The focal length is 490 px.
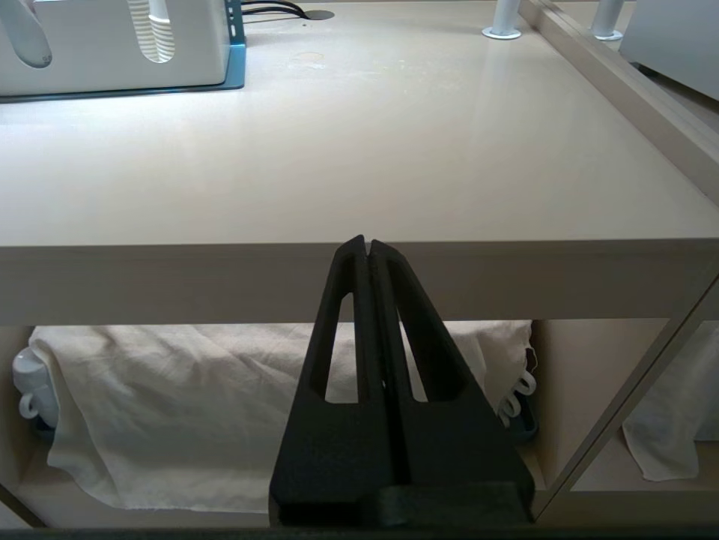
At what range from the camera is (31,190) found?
0.416 m

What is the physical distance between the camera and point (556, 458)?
72.3 centimetres

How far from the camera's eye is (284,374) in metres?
0.692

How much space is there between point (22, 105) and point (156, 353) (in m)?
0.361

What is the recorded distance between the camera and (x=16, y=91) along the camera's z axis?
549 millimetres

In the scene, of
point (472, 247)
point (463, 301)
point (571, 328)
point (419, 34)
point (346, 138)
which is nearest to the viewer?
point (472, 247)

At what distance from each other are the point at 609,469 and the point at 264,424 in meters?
0.543

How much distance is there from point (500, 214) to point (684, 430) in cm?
58.8

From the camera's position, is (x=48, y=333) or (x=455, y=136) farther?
(x=48, y=333)

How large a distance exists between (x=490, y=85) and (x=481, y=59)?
0.094 m

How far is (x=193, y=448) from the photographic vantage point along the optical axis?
28.59 inches

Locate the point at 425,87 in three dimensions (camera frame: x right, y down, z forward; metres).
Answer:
(0.079, -0.221, 0.599)

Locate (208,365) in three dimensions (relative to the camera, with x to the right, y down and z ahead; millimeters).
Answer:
(-218, 137, 686)

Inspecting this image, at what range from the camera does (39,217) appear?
38.7cm

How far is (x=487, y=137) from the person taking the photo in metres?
0.506

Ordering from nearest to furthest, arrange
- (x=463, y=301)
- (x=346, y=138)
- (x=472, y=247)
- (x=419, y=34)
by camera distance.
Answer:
(x=472, y=247), (x=463, y=301), (x=346, y=138), (x=419, y=34)

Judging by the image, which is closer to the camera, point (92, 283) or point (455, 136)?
point (92, 283)

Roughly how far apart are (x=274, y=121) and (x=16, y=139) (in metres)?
0.270

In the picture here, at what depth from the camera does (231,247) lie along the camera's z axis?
37.2 centimetres

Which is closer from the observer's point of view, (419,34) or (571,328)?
(571,328)

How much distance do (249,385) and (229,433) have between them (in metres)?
0.093

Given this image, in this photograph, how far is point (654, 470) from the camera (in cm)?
77.8

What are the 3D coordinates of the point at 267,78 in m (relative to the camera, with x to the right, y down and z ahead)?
(-0.118, -0.243, 0.613)
